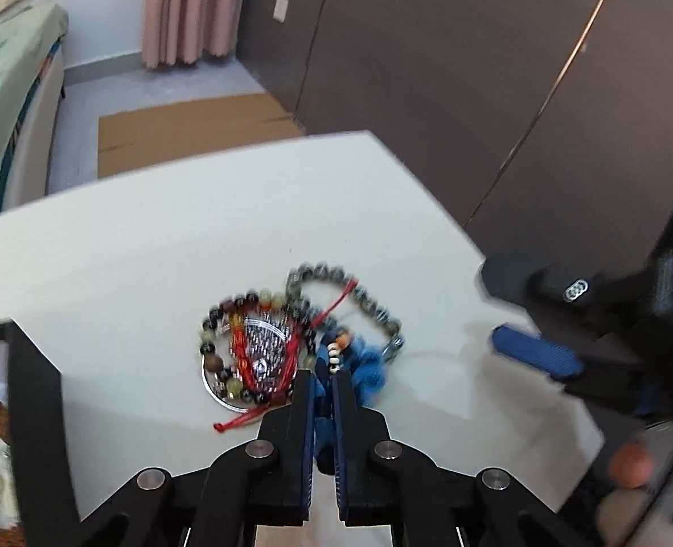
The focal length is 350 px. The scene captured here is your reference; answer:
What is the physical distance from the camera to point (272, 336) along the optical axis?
185mm

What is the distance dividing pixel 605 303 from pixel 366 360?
0.397 ft

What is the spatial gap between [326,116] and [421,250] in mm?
886

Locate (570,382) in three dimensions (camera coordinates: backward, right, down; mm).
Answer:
(-164, 137, 61)

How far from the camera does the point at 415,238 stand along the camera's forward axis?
269mm

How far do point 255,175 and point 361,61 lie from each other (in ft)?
2.393

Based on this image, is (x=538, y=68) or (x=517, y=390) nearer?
(x=517, y=390)

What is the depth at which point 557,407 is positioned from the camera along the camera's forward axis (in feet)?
0.673

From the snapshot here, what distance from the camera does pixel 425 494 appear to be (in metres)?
0.056

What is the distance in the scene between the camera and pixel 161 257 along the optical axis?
0.204 metres

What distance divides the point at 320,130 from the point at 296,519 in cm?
112.0

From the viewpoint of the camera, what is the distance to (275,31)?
1090 millimetres

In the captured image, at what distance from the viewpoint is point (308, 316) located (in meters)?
0.201

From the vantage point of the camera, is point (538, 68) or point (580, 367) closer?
point (580, 367)

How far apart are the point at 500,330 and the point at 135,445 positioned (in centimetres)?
21.1

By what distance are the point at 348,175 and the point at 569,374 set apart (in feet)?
0.755

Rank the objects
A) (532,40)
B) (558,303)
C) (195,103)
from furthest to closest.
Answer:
(195,103), (532,40), (558,303)

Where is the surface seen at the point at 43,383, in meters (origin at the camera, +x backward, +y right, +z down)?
(-0.115, -0.137, 0.050)

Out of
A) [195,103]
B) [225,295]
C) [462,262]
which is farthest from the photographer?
[195,103]

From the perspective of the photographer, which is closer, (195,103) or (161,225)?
(161,225)

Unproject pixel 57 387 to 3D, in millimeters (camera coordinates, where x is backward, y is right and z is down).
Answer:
(-132, -144, 58)

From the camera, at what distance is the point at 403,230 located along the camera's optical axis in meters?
0.271

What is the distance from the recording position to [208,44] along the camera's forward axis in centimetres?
128.7
